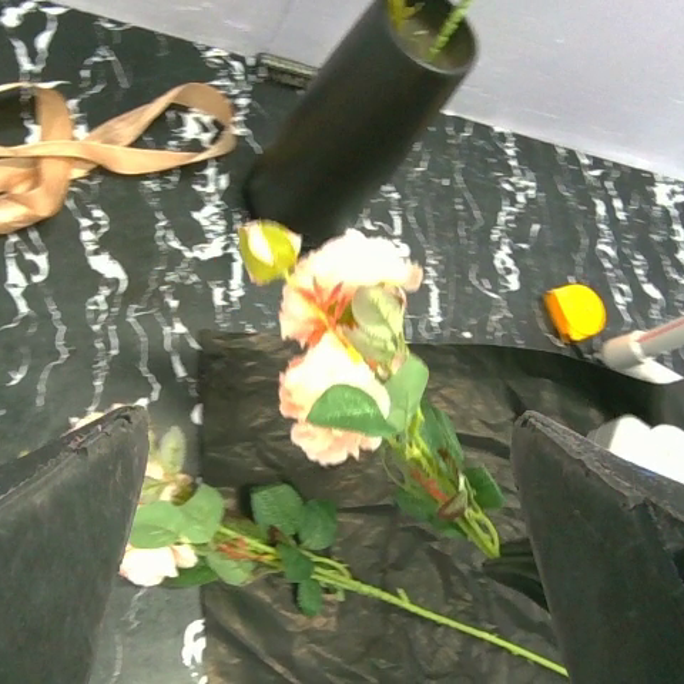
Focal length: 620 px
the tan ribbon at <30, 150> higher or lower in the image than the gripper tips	higher
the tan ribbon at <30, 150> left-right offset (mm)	left 222
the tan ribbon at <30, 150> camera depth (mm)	448
